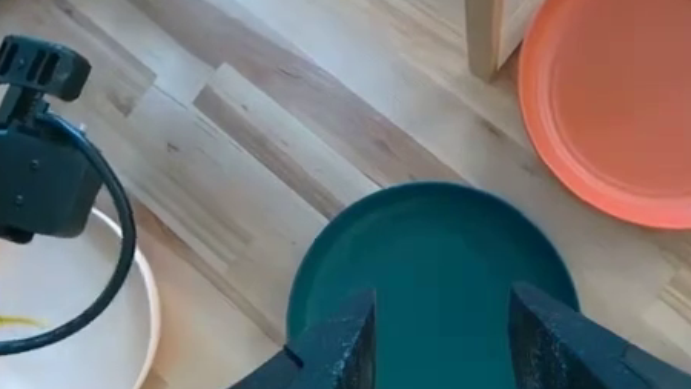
<question>what sideways move puts the gripper in line with the terracotta red plate @ (684, 71) in cm?</question>
<answer>Relative to the jaws, the side-to-side position of the terracotta red plate @ (684, 71) is 18.5 centimetres right.</answer>
<question>In this image, how far are the gripper's fingertips from the dark teal plate @ (430, 242) in cm?</question>
<answer>The dark teal plate @ (430, 242) lies roughly 24.6 centimetres from the fingertips.</answer>
<question>What's the remaining forward stroke to the terracotta red plate @ (684, 71) in cm?</question>
<answer>Ignoring sideways offset, the terracotta red plate @ (684, 71) is ahead of the fingertips along the gripper's axis by 25.6 centimetres.</answer>
